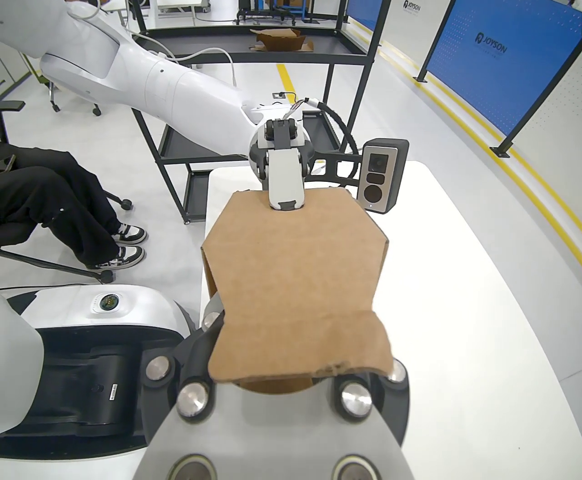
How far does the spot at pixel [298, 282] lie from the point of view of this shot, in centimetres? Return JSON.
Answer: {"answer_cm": 8.7}
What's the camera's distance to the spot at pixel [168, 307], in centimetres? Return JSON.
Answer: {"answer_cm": 58.9}
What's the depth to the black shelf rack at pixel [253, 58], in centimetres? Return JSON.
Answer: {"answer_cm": 64.2}
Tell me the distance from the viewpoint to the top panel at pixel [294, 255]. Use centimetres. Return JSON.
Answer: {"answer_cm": 10.0}
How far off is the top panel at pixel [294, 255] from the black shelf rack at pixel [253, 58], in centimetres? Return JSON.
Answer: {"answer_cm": 77.8}
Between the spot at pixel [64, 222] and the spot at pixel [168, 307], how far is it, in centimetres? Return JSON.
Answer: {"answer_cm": 46.6}
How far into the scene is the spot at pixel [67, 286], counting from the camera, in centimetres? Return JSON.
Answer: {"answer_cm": 59.4}
